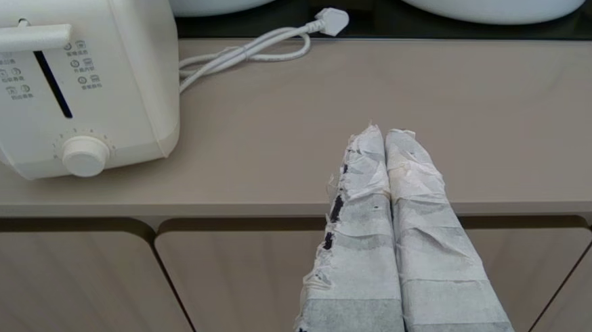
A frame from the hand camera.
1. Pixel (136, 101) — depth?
Roughly 33.8 cm from the viewpoint.
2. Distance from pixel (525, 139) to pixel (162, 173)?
About 34.3 cm.
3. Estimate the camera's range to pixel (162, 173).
Somewhere near 40.9 cm.
